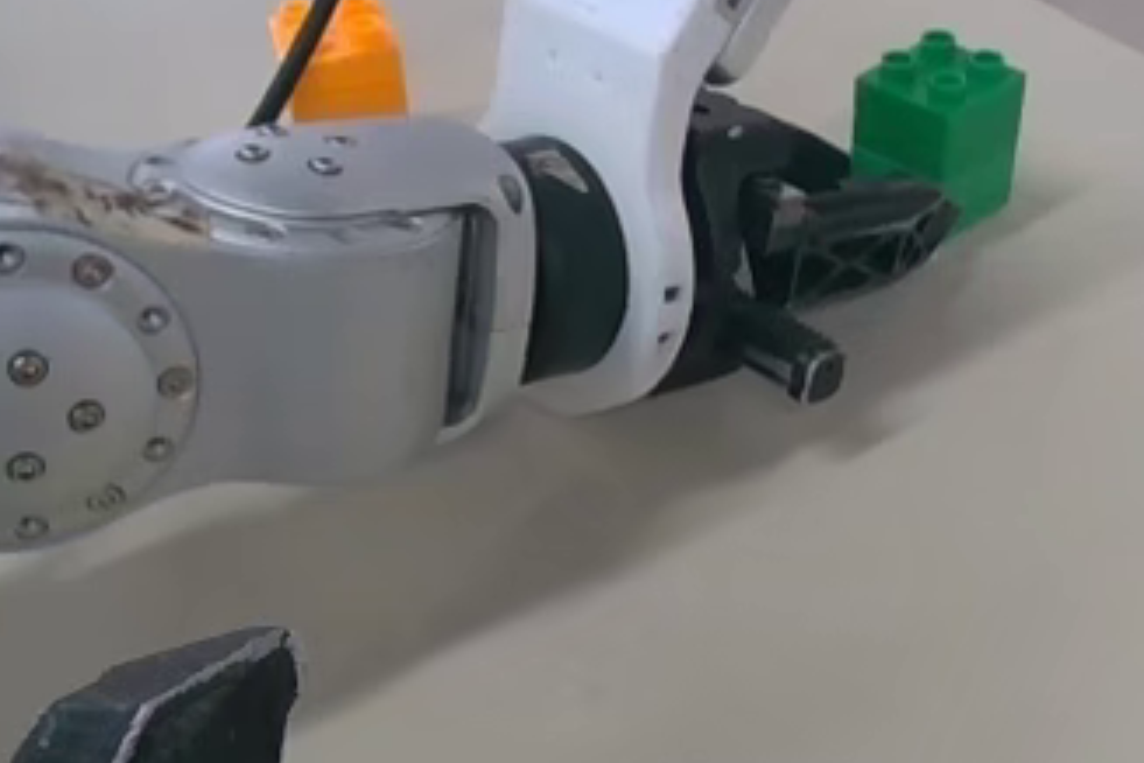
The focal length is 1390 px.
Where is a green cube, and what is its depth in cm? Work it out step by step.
Location: (932, 106)
Endpoints: (855, 114), (1014, 138)
Size in the image = √((1014 - 855)² + (138 - 114)²) = 161 px
True size ≈ 4.0 cm
Distance from the camera = focal length · true size / size in the image = 1390 · 4.0 / 161 = 34.5 cm
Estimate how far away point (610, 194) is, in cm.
26.6
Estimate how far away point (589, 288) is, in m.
0.26
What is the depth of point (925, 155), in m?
0.34
